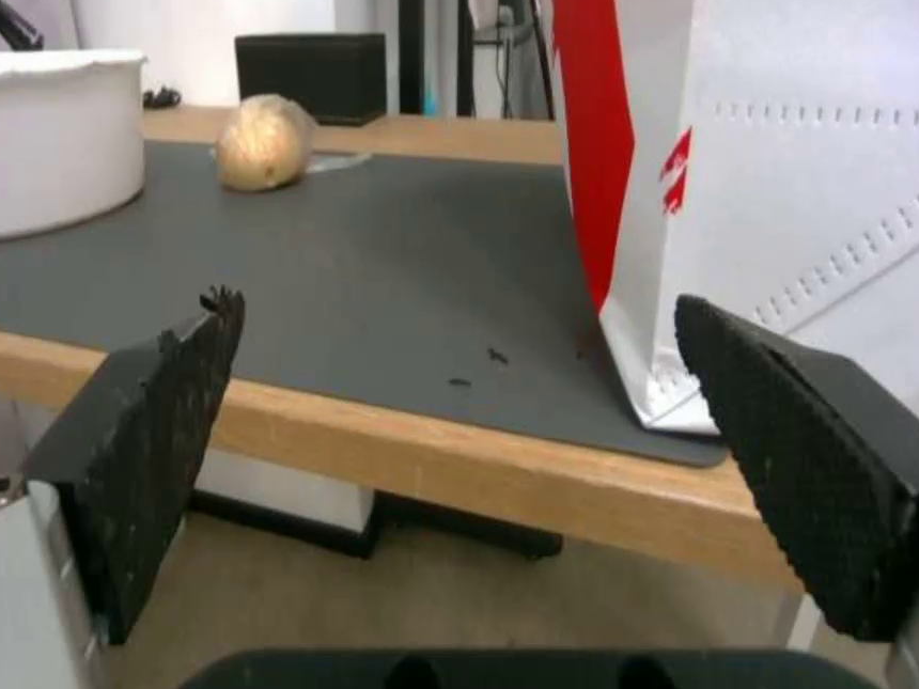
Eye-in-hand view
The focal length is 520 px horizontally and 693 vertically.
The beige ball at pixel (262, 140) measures 3.6 inches across.
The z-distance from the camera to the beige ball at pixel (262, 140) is 19.0 inches.
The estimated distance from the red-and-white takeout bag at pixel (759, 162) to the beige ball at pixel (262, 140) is 16.0 inches.
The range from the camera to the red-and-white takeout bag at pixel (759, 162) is 7.6 inches.
